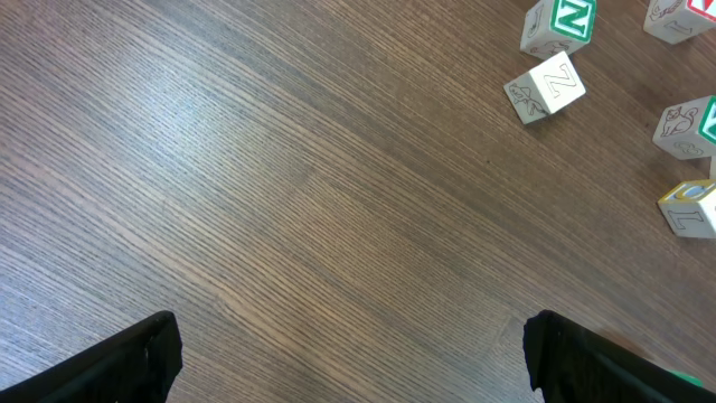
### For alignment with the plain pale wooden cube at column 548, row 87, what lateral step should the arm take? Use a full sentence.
The off-center distance of the plain pale wooden cube at column 548, row 87 from the gripper centerline is 11.8 centimetres right.

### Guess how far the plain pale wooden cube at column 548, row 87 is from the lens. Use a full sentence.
In camera coordinates, the plain pale wooden cube at column 548, row 87 has a depth of 22.5 centimetres.

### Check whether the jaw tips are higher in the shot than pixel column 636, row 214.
No.

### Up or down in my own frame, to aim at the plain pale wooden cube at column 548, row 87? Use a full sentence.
From the wrist cam's viewpoint, getting the tool on the plain pale wooden cube at column 548, row 87 means going up.

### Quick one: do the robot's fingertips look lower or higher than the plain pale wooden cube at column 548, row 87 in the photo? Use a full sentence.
The robot's fingertips are lower in the photo.

